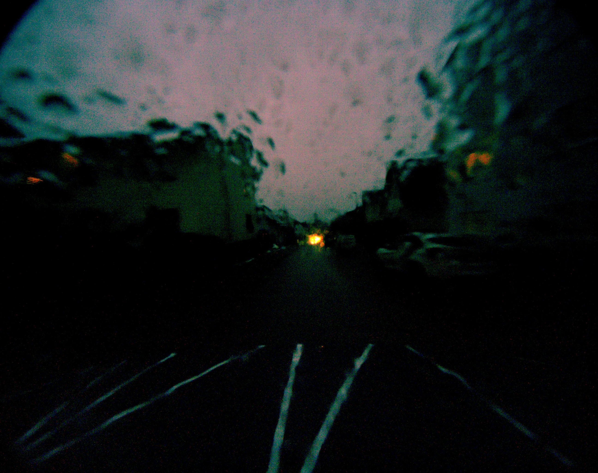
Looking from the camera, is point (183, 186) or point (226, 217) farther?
point (226, 217)

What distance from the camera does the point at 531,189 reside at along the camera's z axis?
6.57m

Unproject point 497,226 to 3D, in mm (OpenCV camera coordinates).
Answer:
(7291, -451, 7765)

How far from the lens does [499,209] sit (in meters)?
7.65

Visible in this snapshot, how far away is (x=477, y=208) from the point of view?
8.63 metres

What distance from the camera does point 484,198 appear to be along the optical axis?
829 centimetres

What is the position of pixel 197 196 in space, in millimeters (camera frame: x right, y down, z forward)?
(-5084, -2084, 10425)

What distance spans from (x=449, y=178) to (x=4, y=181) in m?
24.7

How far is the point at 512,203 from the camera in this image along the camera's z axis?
7.18 meters

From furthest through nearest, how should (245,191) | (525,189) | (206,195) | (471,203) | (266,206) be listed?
1. (266,206)
2. (245,191)
3. (206,195)
4. (471,203)
5. (525,189)

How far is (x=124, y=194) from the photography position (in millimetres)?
10719

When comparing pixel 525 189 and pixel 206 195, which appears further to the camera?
pixel 206 195

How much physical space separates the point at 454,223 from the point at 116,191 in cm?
1687

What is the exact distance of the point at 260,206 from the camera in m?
43.1

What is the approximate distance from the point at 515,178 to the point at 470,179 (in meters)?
2.14

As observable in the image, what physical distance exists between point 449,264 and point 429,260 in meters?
0.41

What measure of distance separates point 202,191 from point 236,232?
15.8 feet

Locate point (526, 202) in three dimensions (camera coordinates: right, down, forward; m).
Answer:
(7.25, -1.16, 6.73)

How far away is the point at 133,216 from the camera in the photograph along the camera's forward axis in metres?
10.8

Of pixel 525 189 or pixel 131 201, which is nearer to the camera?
pixel 525 189

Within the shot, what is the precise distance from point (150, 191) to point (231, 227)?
16.0ft

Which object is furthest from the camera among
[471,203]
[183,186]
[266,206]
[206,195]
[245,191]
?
[266,206]

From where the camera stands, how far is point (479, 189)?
27.9ft
